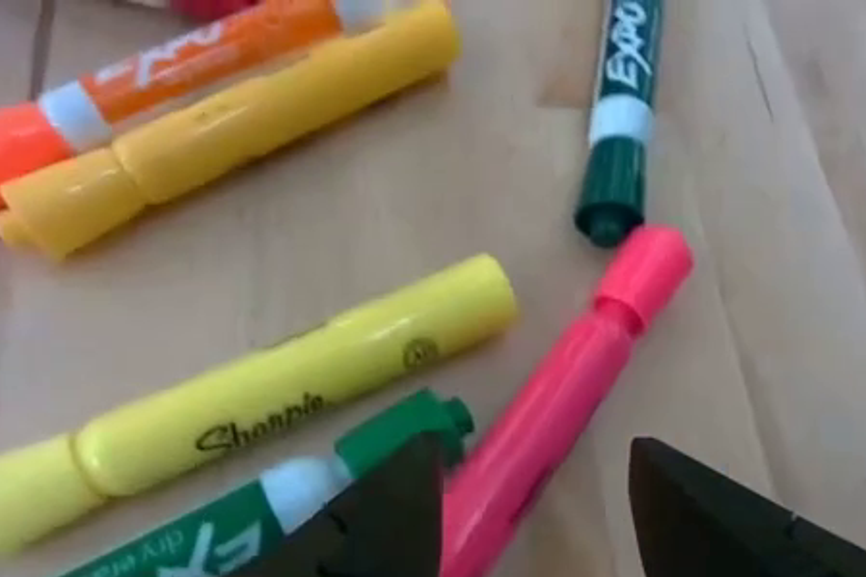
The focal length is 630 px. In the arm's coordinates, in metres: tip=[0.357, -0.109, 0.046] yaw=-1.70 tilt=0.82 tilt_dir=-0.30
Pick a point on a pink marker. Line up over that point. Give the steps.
Pink marker: pixel (562, 417)
Going straight down, the gripper lands at: (516, 494)
Offset right in the picture ≈ 0.011 m
Offset up in the picture ≈ 0.017 m
Picture right, in the arm's axes = (cos(yaw), sin(yaw)) = (cos(-1.70), sin(-1.70)) = (-0.129, -0.992)
Picture up, in the arm's axes = (-sin(yaw), cos(yaw)) = (0.992, -0.129)
Move = offset right × picture right + offset up × picture up = 0.011 × (-0.129, -0.992) + 0.017 × (0.992, -0.129) = (0.015, -0.013) m
Goal = tip + move = (0.357, -0.109) + (0.015, -0.013) = (0.372, -0.122) m
Length of the move = √(0.015² + (-0.013)²) = 0.01985 m
Lined up already (within 0.02 m)? 0.01985 < 0.02, so yes
